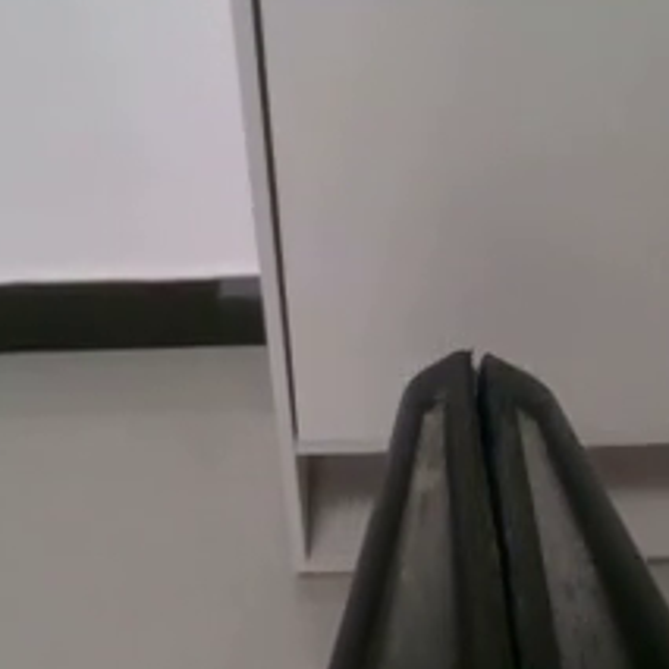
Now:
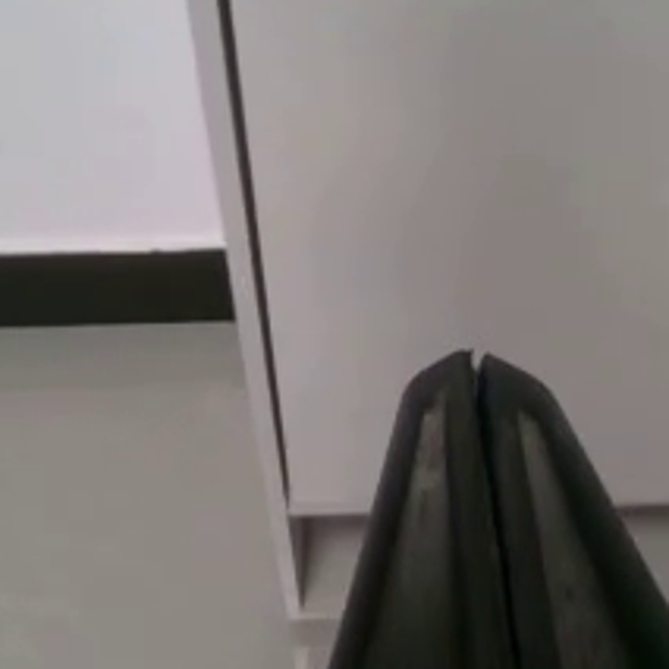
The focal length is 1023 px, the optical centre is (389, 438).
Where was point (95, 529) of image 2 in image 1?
[128, 504]
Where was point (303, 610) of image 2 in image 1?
[309, 562]
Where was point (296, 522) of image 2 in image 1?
[304, 462]
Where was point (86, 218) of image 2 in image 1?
[125, 248]
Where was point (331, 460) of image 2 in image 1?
[332, 392]
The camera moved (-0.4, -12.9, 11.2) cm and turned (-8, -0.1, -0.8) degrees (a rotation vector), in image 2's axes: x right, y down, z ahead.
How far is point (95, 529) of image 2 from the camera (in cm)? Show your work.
Same point in image 1: (128, 504)
Lens distortion: small
With the camera's turn undone = (128, 504) rotated by (8, 0.1, 0.8) degrees = (130, 357)
Parallax in y = 357 − 529 = -172 px
Pixels from centre = 357 − 438 = -81 px
Depth = (focal length × move down − pixels from centre × move ahead) ÷ parallax = (1023 × (-12.9) − (-81) × 11.2) ÷ (-172) = (-13196.7 − (-907.2)) ÷ (-172) = -12289.5 ÷ (-172) = 71.5 cm
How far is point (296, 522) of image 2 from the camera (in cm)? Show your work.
Same point in image 1: (304, 462)
Lens distortion: small
With the camera's turn undone = (304, 462) rotated by (8, 0.1, 0.8) degrees = (306, 317)
Parallax in y = 317 − 522 = -205 px
Pixels from centre = 317 − 438 = -121 px
Depth = (focal length × move down − pixels from centre × move ahead) ÷ parallax = (1023 × (-12.9) − (-121) × 11.2) ÷ (-205) = (-13196.7 − (-1355.2)) ÷ (-205) = -11841.5 ÷ (-205) = 57.8 cm
